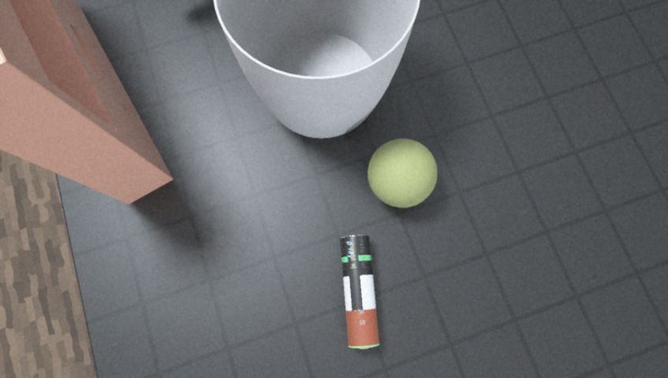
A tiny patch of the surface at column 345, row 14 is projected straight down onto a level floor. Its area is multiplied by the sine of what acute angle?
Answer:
around 9 degrees
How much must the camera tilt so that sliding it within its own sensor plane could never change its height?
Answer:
around 14 degrees
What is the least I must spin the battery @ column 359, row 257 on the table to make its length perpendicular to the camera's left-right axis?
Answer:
around 6 degrees
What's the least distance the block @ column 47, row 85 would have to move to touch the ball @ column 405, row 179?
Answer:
around 129 mm
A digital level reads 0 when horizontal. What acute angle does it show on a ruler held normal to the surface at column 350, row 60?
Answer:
around 90 degrees
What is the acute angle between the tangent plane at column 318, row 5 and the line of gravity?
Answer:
around 9 degrees
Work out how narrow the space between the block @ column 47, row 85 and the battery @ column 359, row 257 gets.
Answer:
around 119 mm
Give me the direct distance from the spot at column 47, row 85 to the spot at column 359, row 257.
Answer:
around 175 mm
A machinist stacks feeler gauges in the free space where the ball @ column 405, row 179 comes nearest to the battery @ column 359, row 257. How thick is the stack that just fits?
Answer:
around 23 mm
